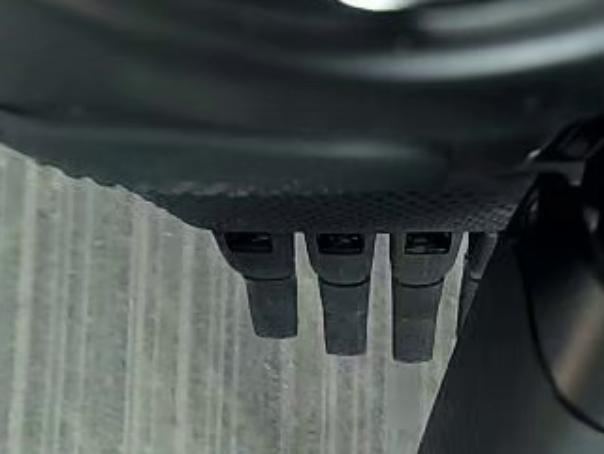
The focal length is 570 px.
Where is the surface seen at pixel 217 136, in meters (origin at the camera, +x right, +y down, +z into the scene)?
(-0.008, -0.009, 0.063)

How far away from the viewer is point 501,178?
0.07 metres

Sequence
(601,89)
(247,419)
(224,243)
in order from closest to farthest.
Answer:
(601,89) → (224,243) → (247,419)

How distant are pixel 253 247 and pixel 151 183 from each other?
5.3 centimetres

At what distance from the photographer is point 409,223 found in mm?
101

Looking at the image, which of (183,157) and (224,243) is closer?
(183,157)

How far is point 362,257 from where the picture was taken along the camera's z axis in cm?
14.0

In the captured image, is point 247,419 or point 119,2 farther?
point 247,419

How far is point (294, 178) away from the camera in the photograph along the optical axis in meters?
0.07

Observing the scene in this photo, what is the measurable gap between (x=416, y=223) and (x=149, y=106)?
0.05 m

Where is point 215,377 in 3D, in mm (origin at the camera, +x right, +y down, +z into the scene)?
(-93, 162, 614)

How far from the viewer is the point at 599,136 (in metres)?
0.06

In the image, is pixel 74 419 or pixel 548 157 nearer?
pixel 548 157

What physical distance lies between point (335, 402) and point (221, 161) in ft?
1.89

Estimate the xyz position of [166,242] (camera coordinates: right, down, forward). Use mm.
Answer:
(-143, 20, 650)

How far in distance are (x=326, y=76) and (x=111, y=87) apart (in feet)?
0.07

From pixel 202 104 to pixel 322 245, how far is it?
0.253 ft

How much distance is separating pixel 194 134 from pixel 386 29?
23 mm

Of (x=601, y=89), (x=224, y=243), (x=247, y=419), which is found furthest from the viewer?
(x=247, y=419)

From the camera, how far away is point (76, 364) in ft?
2.03

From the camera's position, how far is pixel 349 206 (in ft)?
0.31

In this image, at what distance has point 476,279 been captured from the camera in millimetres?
140

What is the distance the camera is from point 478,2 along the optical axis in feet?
0.16
